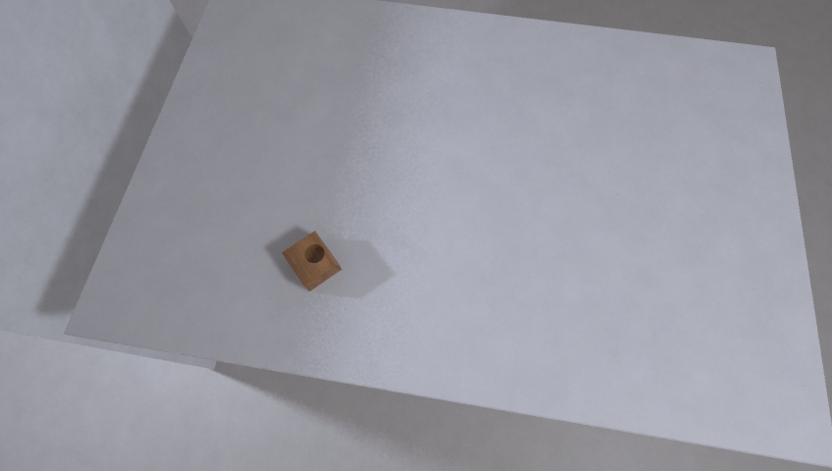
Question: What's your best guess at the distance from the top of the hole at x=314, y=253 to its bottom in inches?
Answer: 0.8 in

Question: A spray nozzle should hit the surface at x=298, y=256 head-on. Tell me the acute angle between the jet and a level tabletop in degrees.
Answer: 90°

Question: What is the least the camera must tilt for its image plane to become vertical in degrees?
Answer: 69°

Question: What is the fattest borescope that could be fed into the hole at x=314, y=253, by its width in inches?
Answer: 1.2 in

